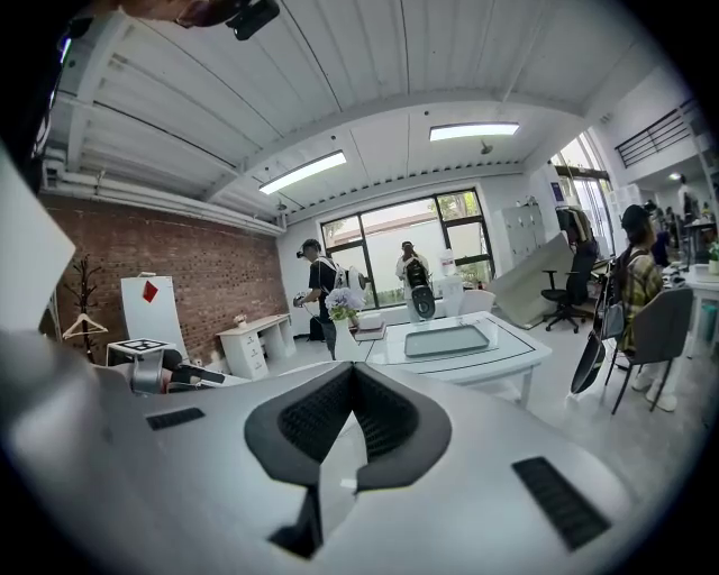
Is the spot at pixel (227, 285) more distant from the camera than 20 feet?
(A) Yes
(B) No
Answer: (B) No
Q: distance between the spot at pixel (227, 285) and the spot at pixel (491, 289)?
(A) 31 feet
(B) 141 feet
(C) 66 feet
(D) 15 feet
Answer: (D) 15 feet
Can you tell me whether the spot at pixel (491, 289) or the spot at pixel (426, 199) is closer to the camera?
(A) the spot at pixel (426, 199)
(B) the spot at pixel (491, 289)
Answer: (B) the spot at pixel (491, 289)
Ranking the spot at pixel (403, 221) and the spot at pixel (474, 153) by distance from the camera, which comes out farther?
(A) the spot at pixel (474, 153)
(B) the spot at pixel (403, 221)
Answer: (B) the spot at pixel (403, 221)
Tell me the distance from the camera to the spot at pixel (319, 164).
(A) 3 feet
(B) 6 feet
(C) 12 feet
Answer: (B) 6 feet
